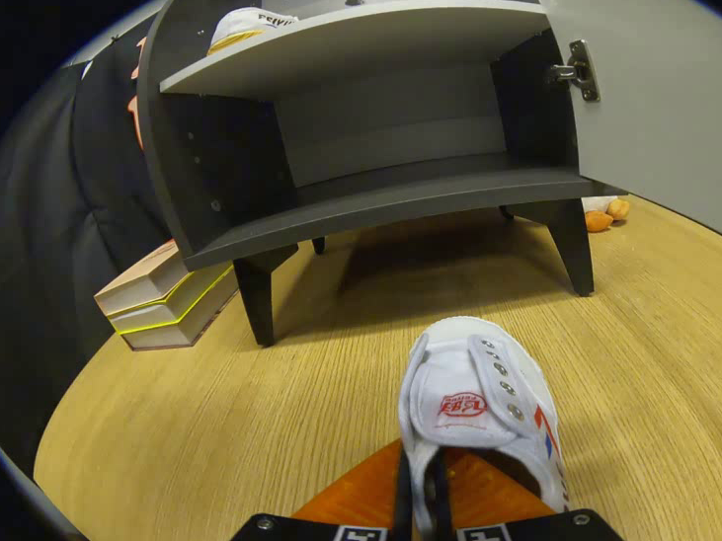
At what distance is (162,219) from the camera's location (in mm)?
741

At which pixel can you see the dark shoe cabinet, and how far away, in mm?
(378,140), 410 mm

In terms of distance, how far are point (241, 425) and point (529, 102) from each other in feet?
1.407

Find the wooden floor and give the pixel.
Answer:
(694, 407)

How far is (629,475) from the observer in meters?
0.083

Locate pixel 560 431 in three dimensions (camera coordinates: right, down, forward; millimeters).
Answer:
(104, 97, 127)

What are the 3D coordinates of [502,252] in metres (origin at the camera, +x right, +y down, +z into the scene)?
(0.149, -0.026, 0.323)

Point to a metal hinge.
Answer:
(578,69)

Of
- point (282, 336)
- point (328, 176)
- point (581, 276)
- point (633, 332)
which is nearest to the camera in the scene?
point (633, 332)

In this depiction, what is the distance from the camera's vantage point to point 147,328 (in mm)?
350

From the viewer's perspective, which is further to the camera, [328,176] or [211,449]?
[328,176]

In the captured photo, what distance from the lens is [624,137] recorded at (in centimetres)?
12.5

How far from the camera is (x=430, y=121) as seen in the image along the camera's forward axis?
0.386 m

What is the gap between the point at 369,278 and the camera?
34.6 centimetres

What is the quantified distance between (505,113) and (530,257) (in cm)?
23.1

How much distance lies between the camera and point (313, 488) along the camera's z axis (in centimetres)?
14.3

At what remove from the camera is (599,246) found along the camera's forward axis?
28.4 cm

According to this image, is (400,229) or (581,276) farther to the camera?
(400,229)

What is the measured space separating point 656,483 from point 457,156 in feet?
1.417

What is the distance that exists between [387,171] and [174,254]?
0.908 ft

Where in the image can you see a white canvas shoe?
(479, 402)
